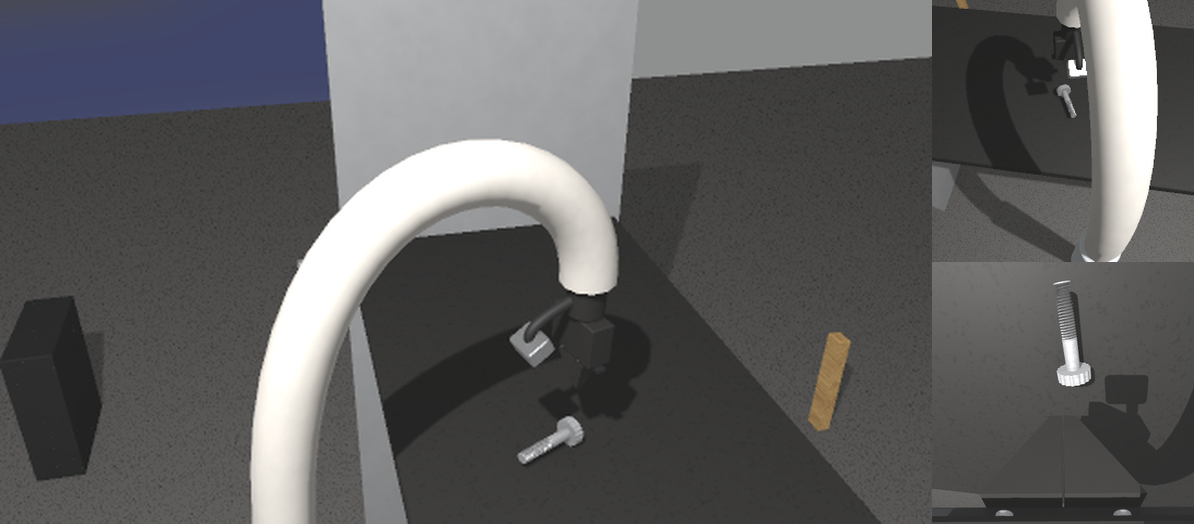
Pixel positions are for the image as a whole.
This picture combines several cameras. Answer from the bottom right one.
What's the distance from my viewpoint to the bolt at 1070,341?
Answer: ~15.7 centimetres
Looking at this photo, would you say the spot at pixel 962,506 is nearer to the camera than the spot at pixel 1116,421?
Answer: no
Pick the nearer of the spot at pixel 1096,287 and the spot at pixel 968,432.
Answer: the spot at pixel 1096,287
For this image, is the spot at pixel 1183,308 less than 34 centimetres away from the camera?
Answer: yes
i need the depth for the spot at pixel 969,320
Answer: ~16.8 centimetres
Estimate the camera's range to the spot at pixel 1041,379.
Answer: ~20.7 centimetres
Distance, the bolt at 1070,341 to the spot at pixel 962,506?
Answer: ~284.2 centimetres
